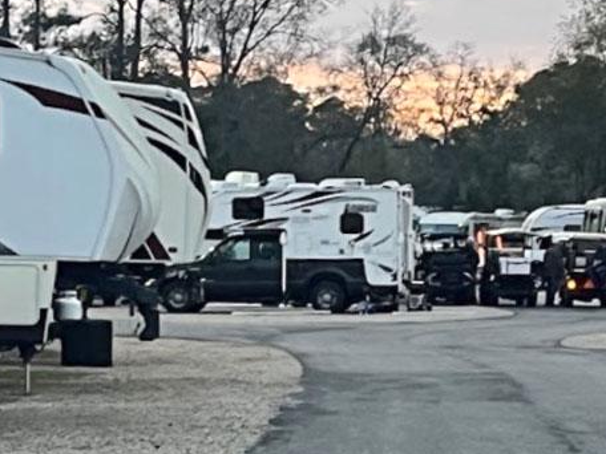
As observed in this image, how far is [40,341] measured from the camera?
55.8 feet

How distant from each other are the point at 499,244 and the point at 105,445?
2967 centimetres

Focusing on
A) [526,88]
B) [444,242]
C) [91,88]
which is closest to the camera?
[91,88]

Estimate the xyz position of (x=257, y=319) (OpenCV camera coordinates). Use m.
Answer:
(-0.90, 1.82, 36.06)

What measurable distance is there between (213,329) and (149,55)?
85.0 feet

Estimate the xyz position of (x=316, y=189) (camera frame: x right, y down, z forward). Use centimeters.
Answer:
(30, -80, 3889)

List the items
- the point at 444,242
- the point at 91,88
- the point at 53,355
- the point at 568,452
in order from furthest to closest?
the point at 444,242 → the point at 53,355 → the point at 91,88 → the point at 568,452

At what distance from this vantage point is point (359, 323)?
3487 centimetres

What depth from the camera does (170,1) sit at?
188 ft

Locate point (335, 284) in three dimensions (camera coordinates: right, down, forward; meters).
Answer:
(0.69, 1.23, 39.02)

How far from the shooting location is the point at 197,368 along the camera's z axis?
2345 cm

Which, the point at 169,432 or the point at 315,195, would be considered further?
the point at 315,195

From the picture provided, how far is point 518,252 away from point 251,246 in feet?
21.6

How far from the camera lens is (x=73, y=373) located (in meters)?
22.1

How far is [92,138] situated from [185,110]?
6824 mm

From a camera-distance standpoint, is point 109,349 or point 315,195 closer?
point 109,349

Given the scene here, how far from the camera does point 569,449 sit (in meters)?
14.3

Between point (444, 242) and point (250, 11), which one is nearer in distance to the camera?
point (444, 242)

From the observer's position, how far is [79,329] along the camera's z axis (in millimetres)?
19171

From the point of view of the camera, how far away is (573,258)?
1653 inches

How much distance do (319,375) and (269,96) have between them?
137ft

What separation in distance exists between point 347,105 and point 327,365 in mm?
49710

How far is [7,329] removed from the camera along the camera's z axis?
16.7 meters
